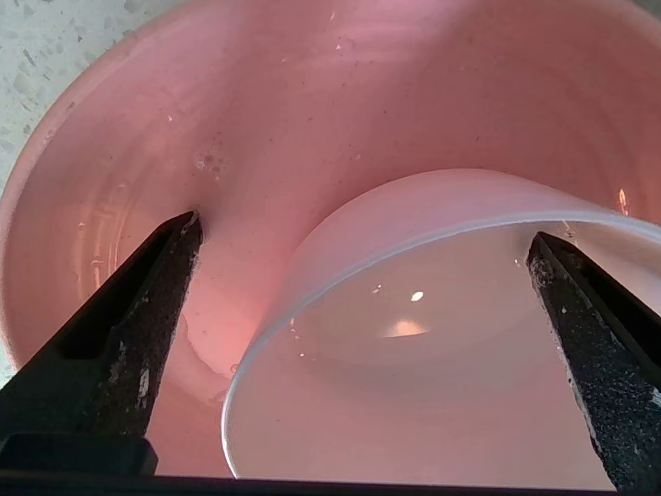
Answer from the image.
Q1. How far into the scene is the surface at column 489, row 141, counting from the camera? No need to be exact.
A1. 0.13 metres.

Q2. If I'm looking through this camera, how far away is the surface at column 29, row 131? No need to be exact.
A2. Approximately 0.12 metres.

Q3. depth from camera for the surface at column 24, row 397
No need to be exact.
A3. Maybe 0.07 metres.

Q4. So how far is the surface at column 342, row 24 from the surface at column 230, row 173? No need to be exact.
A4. Looks like 0.05 metres.

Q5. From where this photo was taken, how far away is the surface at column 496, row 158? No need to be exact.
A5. Estimated at 0.13 metres.

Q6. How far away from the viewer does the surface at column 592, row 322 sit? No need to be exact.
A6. 0.09 metres, roughly.

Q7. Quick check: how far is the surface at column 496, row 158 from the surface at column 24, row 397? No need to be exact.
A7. roughly 0.12 metres

